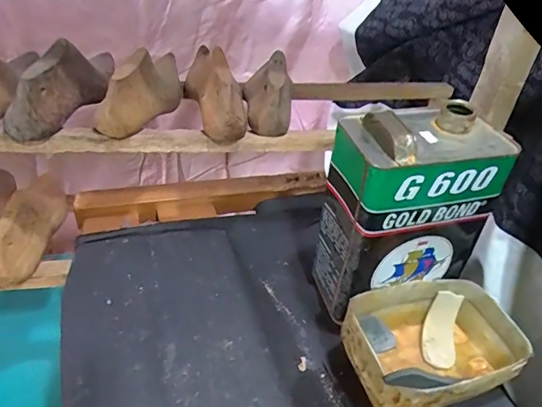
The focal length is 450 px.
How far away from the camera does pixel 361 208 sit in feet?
1.511

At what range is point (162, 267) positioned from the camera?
0.604 meters

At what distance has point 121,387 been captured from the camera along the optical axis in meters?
0.457

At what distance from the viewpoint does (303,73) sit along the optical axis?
3.694ft

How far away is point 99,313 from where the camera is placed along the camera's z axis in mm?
527

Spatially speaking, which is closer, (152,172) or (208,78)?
(208,78)

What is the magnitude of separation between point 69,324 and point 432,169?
16.67 inches

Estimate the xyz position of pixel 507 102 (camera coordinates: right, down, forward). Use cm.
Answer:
(36.2, -15.5, 68.7)

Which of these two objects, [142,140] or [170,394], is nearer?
[170,394]

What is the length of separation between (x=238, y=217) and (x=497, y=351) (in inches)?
15.40

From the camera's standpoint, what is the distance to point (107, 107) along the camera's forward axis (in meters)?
0.500

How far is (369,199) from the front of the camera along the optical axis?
17.33 inches

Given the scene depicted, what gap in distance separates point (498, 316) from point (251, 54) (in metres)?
0.787

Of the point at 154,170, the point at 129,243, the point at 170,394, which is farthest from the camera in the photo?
the point at 154,170

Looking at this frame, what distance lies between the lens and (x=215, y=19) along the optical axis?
102.5 cm

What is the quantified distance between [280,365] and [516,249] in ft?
1.506

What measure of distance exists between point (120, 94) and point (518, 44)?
55.6 cm

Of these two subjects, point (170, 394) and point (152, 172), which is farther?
point (152, 172)

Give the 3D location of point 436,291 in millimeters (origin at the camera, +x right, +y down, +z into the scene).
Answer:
(200, 107, 544)

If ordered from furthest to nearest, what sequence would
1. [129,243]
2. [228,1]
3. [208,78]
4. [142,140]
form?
[228,1], [129,243], [208,78], [142,140]

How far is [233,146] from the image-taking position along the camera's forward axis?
55.3 centimetres

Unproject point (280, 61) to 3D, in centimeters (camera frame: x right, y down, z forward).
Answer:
(1.3, -18.5, 58.8)

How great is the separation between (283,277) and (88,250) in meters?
0.274
